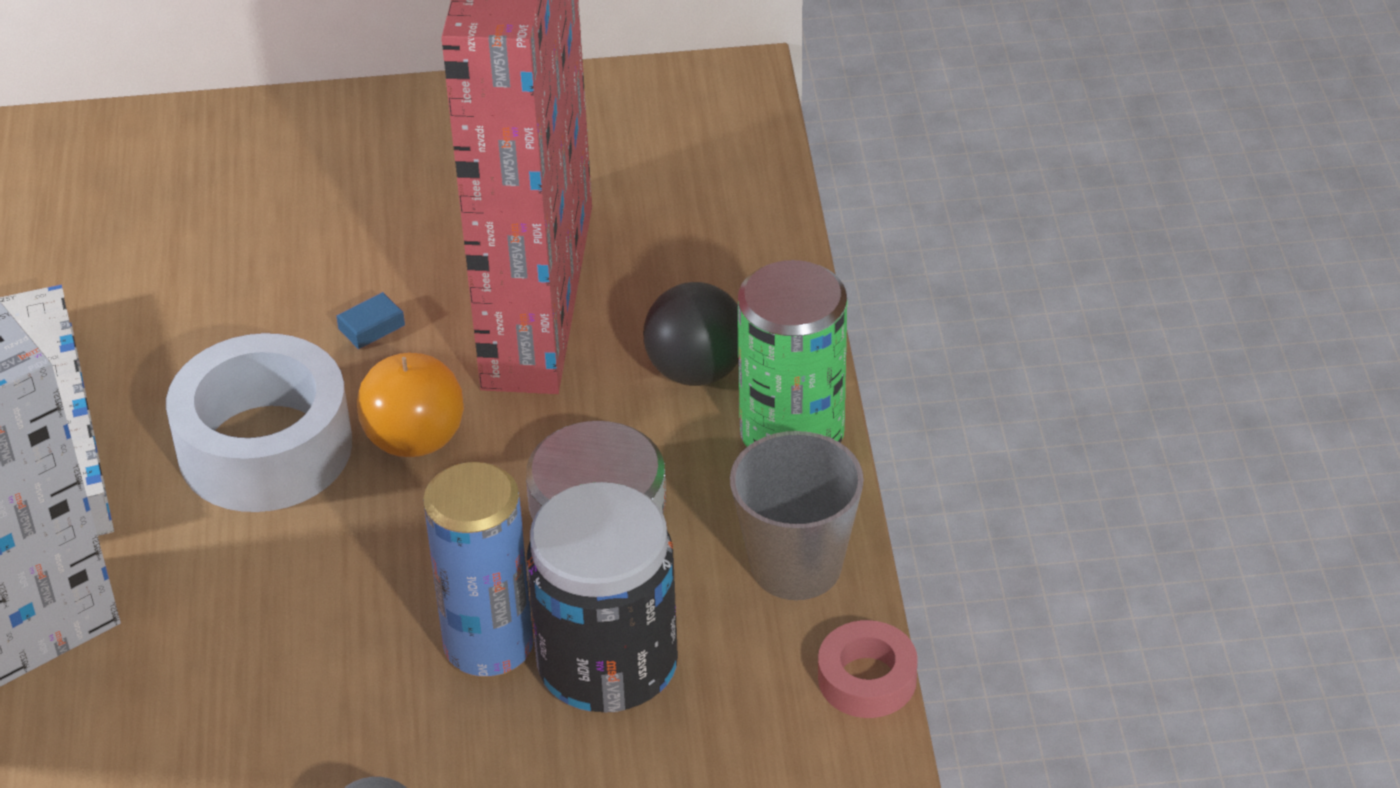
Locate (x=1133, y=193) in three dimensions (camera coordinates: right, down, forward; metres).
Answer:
(0.458, -0.212, 2.890)

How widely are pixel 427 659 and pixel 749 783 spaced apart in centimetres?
21.0

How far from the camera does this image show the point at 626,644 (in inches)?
60.27

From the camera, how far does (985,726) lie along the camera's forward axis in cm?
239.2

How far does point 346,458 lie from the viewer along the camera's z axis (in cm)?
172.1

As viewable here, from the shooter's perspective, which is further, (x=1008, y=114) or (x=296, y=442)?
(x=1008, y=114)

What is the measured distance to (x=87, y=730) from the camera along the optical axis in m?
1.58

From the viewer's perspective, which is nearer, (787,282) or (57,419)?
(57,419)

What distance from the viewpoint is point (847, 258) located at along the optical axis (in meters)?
2.83

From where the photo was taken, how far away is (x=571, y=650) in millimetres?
1536

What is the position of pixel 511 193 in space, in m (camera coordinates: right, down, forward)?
(-0.113, -0.121, 1.643)

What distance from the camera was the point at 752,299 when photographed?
164.3cm

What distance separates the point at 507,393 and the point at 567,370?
0.142 feet

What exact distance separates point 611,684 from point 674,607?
5.6 cm

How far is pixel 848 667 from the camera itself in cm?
159.7

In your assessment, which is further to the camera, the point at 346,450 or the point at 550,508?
the point at 346,450

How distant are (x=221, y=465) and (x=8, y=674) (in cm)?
17.9

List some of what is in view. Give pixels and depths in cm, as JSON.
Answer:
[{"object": "box", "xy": [519, 180], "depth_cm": 163.5}, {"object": "cup", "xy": [796, 495], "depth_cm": 165.1}]
